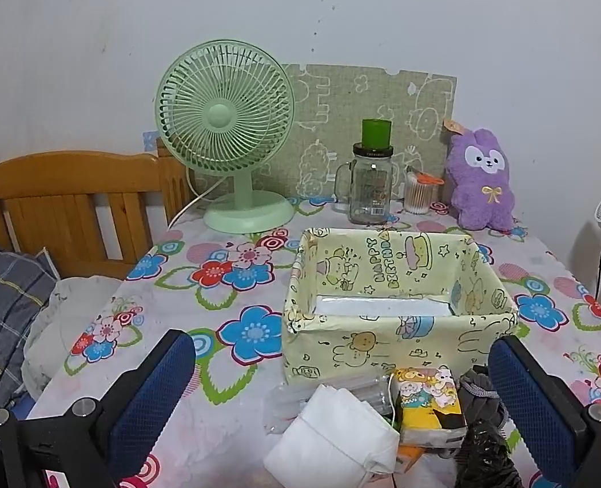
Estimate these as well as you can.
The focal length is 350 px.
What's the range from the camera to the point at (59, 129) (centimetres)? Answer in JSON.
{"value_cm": 72.1}
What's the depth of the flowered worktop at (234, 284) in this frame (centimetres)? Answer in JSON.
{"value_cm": 47.1}
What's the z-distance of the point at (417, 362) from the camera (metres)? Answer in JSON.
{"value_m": 0.273}
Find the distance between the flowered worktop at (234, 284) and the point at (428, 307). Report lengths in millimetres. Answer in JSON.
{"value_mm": 253}
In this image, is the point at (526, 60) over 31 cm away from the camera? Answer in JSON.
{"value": true}
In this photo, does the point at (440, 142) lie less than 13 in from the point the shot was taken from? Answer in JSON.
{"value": false}
